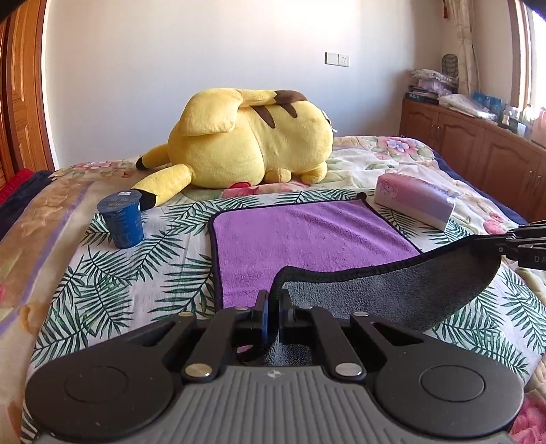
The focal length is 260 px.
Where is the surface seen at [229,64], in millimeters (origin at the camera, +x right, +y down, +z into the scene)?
(-265, -976, 1187)

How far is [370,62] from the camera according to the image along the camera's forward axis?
4.314ft

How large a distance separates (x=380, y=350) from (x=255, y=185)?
0.496 metres

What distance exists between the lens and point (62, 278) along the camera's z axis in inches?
10.00

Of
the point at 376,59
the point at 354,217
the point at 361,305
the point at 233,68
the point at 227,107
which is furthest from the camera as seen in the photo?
the point at 376,59

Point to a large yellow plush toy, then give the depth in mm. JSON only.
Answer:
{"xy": [246, 140], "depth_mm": 492}

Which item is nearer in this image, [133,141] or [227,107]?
[227,107]

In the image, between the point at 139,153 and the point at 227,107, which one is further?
the point at 139,153

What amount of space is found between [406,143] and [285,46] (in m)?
0.931

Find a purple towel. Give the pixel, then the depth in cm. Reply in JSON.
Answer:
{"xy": [307, 236], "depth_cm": 34.5}

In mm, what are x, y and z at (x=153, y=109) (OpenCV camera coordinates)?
(-713, -738, 1217)

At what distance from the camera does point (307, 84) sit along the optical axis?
1350 millimetres

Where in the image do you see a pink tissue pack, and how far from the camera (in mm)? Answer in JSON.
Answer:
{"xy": [416, 202], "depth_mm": 395}

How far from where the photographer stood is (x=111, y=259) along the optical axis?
28.9 centimetres

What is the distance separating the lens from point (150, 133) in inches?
50.83

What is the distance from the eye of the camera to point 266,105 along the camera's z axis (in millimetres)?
514

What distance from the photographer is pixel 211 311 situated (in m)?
0.231

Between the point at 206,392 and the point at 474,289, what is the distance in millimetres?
236

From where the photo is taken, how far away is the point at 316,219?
0.379 m

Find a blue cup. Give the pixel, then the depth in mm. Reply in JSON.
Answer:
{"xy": [121, 220], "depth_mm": 288}

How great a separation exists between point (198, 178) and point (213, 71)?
110.2 centimetres
